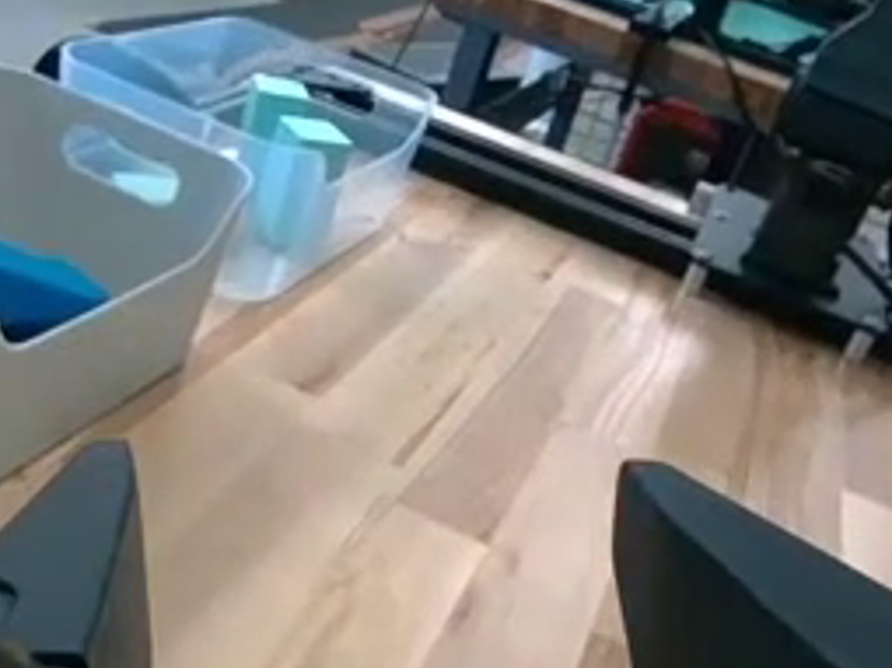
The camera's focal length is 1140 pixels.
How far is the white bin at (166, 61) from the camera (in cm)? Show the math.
Actual size ≈ 14.9 cm
Edges: (198, 21), (361, 240)
Size in the image = √((361 - 198)² + (240 - 21)²) = 273 px
Depth = focal length × actual size / size in the image = 1140 × 14.9 / 273 = 62.2 cm
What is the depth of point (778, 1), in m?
2.136
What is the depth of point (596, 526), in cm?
44.2
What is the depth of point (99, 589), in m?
0.072
